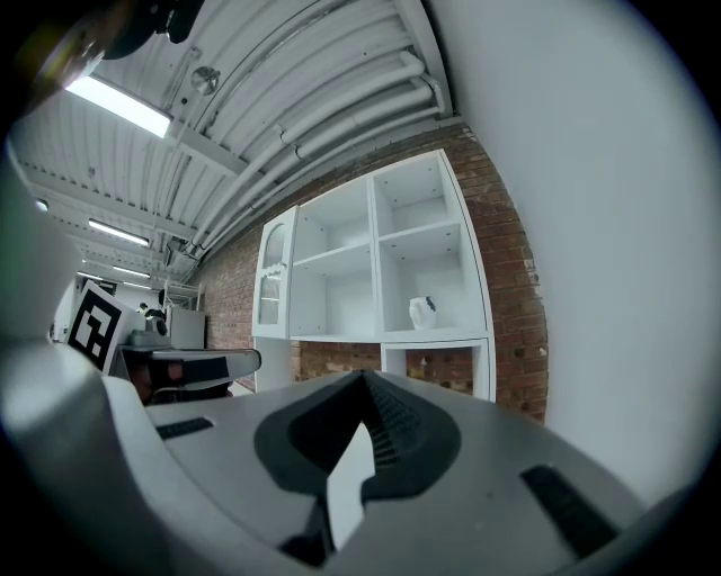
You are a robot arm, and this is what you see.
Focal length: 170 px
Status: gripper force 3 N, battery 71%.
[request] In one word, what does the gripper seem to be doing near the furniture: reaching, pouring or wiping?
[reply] Reaching
[request] Of the cup at (423, 312) and the point at (222, 378), which lies nearer to the camera? Tell me briefly.
[reply] That's the point at (222, 378).
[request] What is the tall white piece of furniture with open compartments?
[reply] It is a cabinet with open shelves.
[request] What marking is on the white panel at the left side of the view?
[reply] It has a black and white square marker pattern.
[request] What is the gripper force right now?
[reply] The gripper force is 3 N.
[request] How much is the distance from the point at (329, 167) to the cup at (423, 312)? Round it. Tell me briefly.
[reply] Roughly 147 centimetres in a straight line.
